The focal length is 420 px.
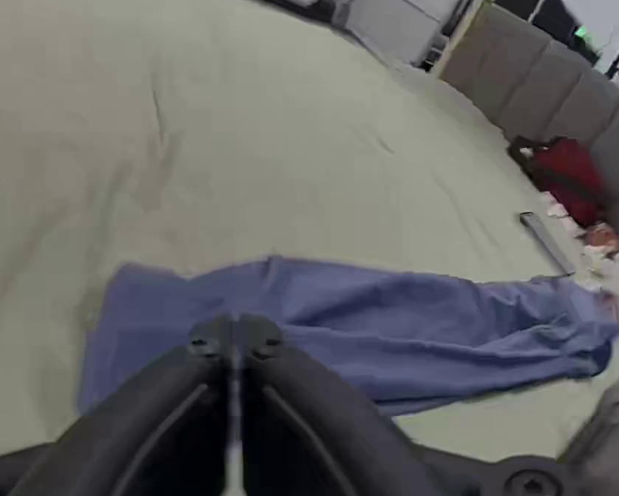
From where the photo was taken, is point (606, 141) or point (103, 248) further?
point (606, 141)

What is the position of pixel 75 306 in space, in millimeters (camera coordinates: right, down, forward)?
(-125, 38, 208)

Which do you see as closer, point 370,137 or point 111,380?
point 111,380

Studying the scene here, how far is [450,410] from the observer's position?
12.55 inches

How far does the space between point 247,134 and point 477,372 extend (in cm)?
32.8

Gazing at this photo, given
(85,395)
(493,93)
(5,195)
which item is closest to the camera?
(85,395)

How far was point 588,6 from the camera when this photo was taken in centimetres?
511.0

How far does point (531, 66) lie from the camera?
3.725 ft

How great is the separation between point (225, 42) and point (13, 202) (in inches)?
19.61

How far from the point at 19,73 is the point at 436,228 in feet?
1.644

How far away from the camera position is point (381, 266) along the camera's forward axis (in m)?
0.405

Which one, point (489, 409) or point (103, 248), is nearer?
point (103, 248)

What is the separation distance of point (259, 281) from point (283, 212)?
10.4 centimetres

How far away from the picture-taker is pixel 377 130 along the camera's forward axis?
664mm

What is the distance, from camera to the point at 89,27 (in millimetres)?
421

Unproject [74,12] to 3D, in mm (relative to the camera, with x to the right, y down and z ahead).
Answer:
(-307, -299, 427)

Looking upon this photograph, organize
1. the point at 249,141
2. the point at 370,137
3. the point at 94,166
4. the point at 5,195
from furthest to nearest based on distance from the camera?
the point at 370,137, the point at 249,141, the point at 94,166, the point at 5,195

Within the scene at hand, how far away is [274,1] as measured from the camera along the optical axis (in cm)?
224.0

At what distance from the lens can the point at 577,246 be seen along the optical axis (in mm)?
863

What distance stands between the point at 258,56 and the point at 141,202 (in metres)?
0.451

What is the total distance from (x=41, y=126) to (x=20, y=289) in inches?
6.14

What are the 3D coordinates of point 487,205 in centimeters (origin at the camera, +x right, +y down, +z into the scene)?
(31.2, -5.9, 70.1)

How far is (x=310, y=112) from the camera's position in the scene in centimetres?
57.4
